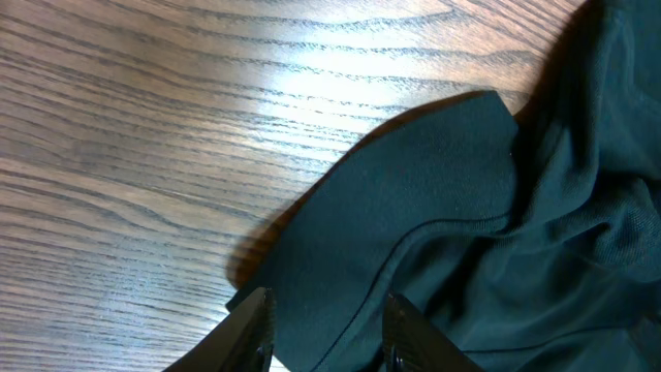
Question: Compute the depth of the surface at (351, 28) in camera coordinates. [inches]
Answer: 5.8 in

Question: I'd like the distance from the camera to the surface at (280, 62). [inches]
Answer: 5.6 in

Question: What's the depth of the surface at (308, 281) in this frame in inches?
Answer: 6.4 in

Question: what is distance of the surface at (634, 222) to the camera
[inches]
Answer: 7.4 in

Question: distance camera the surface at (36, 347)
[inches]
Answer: 5.9 in

